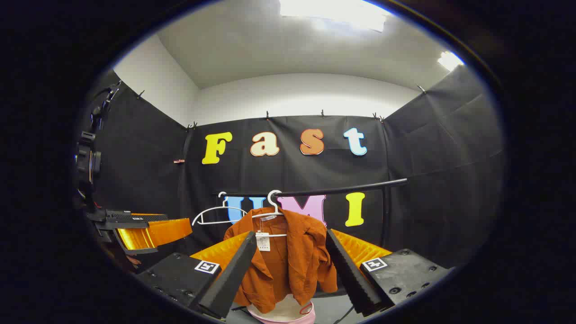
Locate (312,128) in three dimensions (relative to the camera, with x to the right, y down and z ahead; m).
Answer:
(0.201, -0.366, 1.179)

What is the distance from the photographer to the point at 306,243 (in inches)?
16.91

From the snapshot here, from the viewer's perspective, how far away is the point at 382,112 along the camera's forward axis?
5.352 ft

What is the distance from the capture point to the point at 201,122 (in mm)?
1566

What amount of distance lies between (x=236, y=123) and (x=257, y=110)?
543 mm

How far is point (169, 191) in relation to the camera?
0.836m

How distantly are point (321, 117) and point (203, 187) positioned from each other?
1.233 metres

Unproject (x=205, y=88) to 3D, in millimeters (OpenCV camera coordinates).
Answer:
(-1446, -1516, 1839)

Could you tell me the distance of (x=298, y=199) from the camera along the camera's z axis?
3.210 ft

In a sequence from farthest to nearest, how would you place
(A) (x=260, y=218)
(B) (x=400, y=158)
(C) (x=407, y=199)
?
(B) (x=400, y=158) → (C) (x=407, y=199) → (A) (x=260, y=218)

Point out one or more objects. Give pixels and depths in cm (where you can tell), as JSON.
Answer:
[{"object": "rust-orange jacket", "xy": [288, 261], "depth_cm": 40.5}, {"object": "paper tag", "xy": [262, 240], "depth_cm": 45.4}, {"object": "empty white hanger", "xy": [216, 214]}, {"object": "black rail", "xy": [324, 191], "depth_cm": 40.1}]

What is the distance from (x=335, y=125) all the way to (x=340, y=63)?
1.658 metres

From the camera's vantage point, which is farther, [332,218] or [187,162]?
[187,162]

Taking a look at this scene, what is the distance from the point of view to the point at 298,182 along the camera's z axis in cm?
102.7

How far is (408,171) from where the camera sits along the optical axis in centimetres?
85.8

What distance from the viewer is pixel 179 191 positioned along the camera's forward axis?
94.4cm

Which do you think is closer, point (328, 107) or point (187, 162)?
point (187, 162)

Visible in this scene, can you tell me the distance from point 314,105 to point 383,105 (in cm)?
120.1
